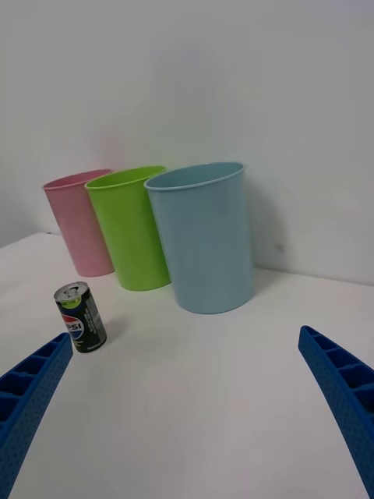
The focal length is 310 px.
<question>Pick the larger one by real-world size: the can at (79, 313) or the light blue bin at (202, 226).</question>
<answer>light blue bin</answer>
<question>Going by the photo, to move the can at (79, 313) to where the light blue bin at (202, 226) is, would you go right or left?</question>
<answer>right</answer>
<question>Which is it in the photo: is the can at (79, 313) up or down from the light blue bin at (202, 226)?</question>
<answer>down</answer>
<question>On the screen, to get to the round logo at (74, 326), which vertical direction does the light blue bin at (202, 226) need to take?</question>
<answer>down</answer>
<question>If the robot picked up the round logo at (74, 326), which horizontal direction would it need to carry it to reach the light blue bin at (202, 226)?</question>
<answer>right</answer>
